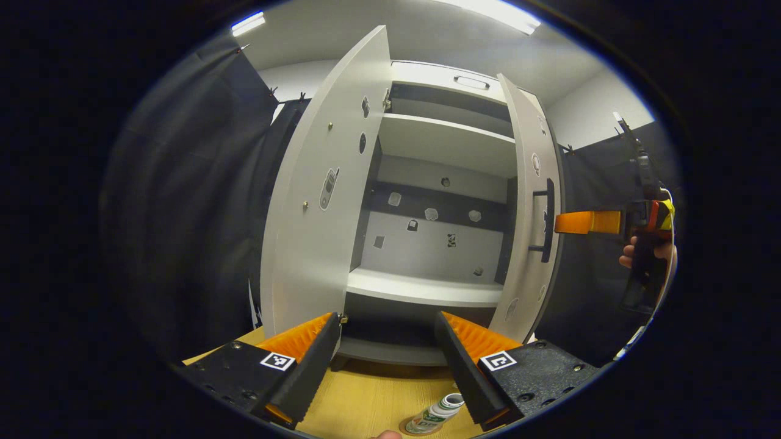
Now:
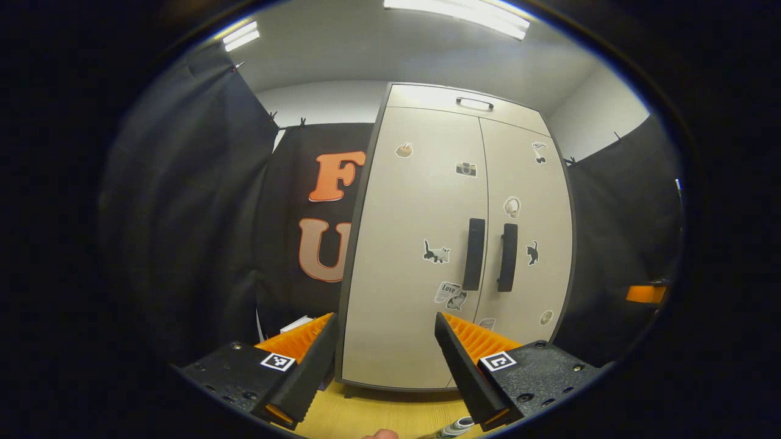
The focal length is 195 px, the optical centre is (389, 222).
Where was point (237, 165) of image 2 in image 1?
[236, 136]
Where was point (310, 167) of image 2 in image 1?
hidden
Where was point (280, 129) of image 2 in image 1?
[280, 103]
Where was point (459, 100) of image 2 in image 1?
[456, 78]
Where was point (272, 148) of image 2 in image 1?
[271, 120]
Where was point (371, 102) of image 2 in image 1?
hidden
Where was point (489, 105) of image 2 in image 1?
[486, 84]
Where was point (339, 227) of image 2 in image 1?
hidden
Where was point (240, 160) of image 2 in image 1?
[240, 131]
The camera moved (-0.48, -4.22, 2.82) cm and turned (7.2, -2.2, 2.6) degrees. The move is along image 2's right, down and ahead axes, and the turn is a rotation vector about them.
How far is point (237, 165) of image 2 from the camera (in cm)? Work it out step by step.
Match in image 1: (236, 136)
Lens distortion: too large to triangulate
Estimated depth ≈ 63.5 cm
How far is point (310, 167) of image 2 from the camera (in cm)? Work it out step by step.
Match in image 1: hidden, so can't triangulate
Estimated depth ≈ 94.1 cm
